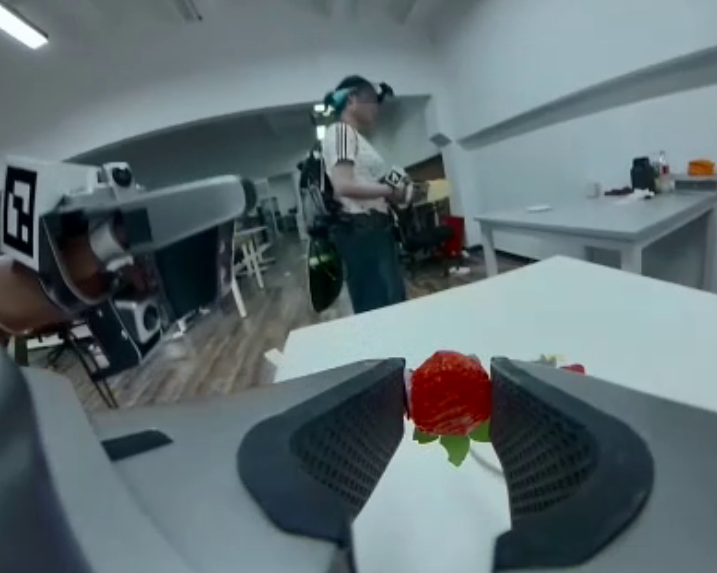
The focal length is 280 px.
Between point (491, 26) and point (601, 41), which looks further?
point (491, 26)

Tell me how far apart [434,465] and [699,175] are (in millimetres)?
1672

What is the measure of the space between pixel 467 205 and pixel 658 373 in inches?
129.44

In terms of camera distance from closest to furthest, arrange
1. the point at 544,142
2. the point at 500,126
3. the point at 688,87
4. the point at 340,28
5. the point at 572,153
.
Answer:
the point at 688,87, the point at 572,153, the point at 544,142, the point at 500,126, the point at 340,28

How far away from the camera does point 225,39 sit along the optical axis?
2.35 m

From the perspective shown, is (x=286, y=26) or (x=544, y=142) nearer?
(x=544, y=142)

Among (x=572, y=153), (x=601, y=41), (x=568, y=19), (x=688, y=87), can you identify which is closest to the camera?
(x=688, y=87)

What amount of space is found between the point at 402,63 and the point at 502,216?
2577 mm

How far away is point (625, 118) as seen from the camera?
95.0 centimetres

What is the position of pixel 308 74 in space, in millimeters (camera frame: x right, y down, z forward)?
(-689, -2229, 2578)

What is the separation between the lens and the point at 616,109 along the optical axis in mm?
984

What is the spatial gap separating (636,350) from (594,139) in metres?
1.92

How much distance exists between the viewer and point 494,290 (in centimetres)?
49.0

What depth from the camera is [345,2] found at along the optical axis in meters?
2.18

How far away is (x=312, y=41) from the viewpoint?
7.995 ft

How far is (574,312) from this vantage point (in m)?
0.34

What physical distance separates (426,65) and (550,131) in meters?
1.91

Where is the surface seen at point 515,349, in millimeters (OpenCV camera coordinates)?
(197, 91, 329)

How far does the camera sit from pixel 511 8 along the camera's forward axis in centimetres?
127.9

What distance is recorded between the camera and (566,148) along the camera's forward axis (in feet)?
4.95

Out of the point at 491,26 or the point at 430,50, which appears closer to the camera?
the point at 491,26

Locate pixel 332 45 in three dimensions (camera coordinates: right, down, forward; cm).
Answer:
(-47.5, -260.6, 246.6)

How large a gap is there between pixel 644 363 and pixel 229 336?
2982 mm
